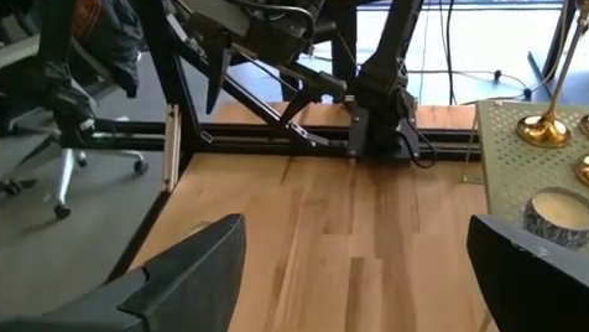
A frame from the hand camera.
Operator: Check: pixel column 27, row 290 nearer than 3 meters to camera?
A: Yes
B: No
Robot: A
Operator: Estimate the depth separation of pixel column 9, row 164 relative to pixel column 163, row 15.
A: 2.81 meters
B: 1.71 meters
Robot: B
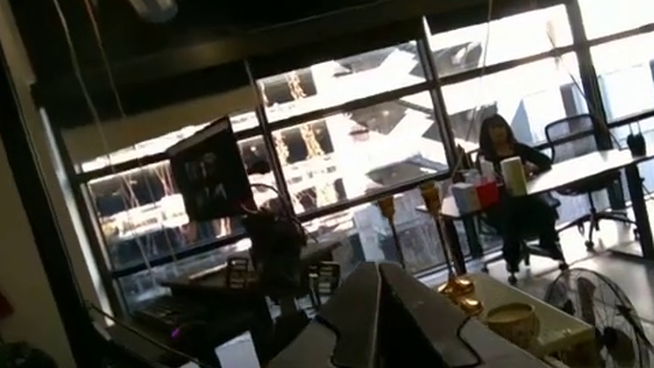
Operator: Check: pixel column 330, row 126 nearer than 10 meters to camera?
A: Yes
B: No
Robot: A
